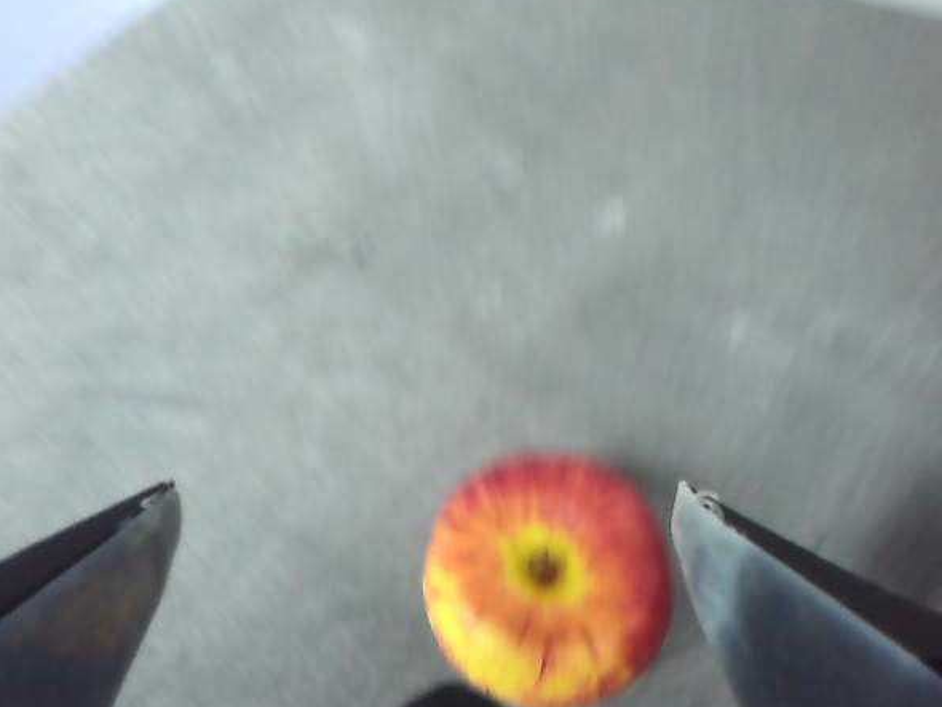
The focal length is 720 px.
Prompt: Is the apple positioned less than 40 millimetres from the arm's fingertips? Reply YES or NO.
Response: NO.

